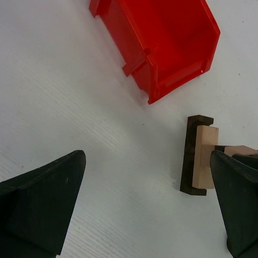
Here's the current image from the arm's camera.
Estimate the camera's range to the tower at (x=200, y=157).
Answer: Looks like 30.0 centimeters.
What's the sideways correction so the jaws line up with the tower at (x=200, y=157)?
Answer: Estimate: 7.0 centimeters right.
